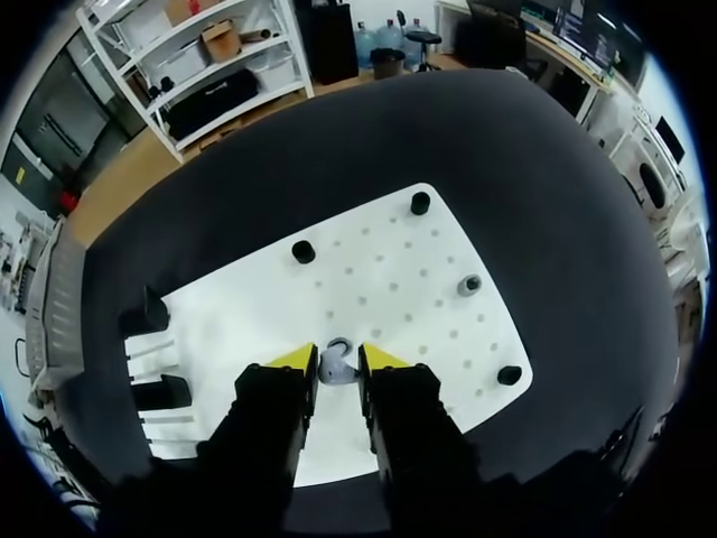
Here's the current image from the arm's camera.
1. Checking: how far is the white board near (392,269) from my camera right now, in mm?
139 mm
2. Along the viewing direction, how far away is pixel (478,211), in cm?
15.2 cm
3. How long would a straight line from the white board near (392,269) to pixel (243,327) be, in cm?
9.9 cm
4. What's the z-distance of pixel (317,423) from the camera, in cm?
11.0 cm
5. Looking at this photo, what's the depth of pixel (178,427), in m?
0.111 m
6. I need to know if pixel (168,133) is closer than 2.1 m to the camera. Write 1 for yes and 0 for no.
1
